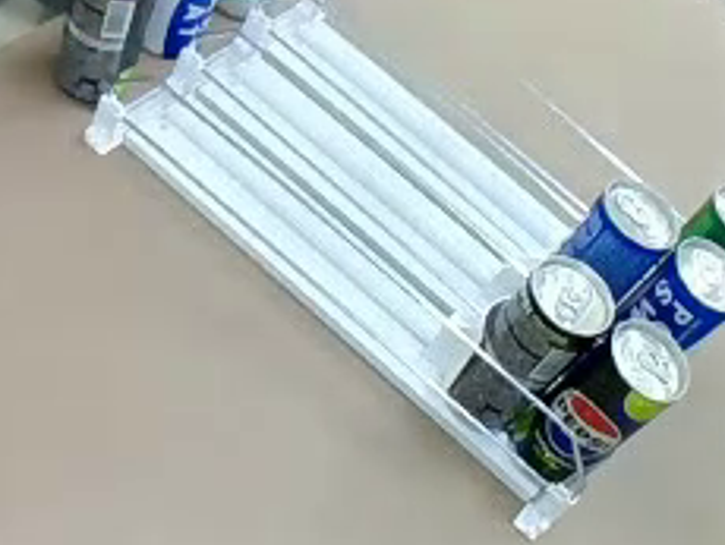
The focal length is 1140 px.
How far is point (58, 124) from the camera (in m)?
0.710
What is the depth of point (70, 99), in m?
0.723
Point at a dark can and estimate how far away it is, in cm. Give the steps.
Pixel: (556, 316)
Edge pixels: (494, 305), (563, 374)
Size in pixels = √((563 − 494)² + (374 − 305)²) = 98 px
True size ≈ 5.5 cm
Depth = focal length × true size ÷ size in pixels = 1140 × 5.5 ÷ 98 = 64.0 cm
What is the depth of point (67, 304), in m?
0.644
